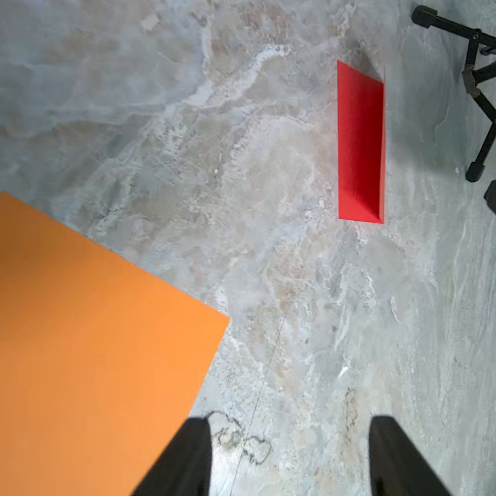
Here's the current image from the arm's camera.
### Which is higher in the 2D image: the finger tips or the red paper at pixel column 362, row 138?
the red paper at pixel column 362, row 138

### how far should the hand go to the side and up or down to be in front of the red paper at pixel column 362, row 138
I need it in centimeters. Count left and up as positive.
-6.2, 3.7

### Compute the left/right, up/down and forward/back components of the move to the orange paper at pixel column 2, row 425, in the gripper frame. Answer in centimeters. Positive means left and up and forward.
11.5, -3.1, 2.5

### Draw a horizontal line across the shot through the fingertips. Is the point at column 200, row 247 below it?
no

